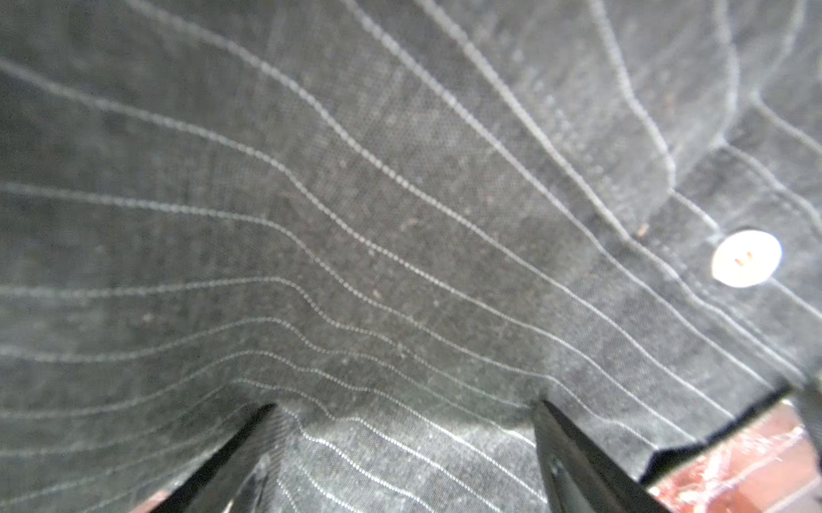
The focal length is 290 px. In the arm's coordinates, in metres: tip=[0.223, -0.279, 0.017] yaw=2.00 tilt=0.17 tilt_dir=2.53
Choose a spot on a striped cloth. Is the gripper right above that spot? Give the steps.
Striped cloth: pixel (401, 266)
Where the gripper would land: (405, 409)
Error right in the picture ≈ 0.000 m
Error up in the picture ≈ 0.050 m
Picture right, in the arm's axes = (cos(yaw), sin(yaw)) = (cos(2.00), sin(2.00)) = (-0.416, 0.909)
Picture up, in the arm's axes = (-sin(yaw), cos(yaw)) = (-0.909, -0.416)
Move = error right × picture right + error up × picture up = 0.000 × (-0.416, 0.909) + 0.050 × (-0.909, -0.416) = (-0.045, -0.021) m
Target = tip + move = (0.223, -0.279) + (-0.045, -0.021) = (0.178, -0.300) m
Distance to move = √((-0.045)² + (-0.021)²) = 0.050 m
Lined up (within 0.02 m)? 0.050 ≥ 0.02, so no
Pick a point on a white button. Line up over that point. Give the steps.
White button: pixel (747, 259)
Where the gripper would land: (405, 409)
Error right in the picture ≈ 0.093 m
Error up in the picture ≈ 0.052 m
Picture right, in the arm's axes = (cos(yaw), sin(yaw)) = (cos(2.00), sin(2.00)) = (-0.416, 0.909)
Picture up, in the arm's axes = (-sin(yaw), cos(yaw)) = (-0.909, -0.416)
Move = error right × picture right + error up × picture up = 0.093 × (-0.416, 0.909) + 0.052 × (-0.909, -0.416) = (-0.086, 0.063) m
Target = tip + move = (0.223, -0.279) + (-0.086, 0.063) = (0.137, -0.216) m
Distance to move = √((-0.086)² + 0.063²) = 0.107 m
Already lined up (within 0.02 m)? 0.107 ≥ 0.02, so no
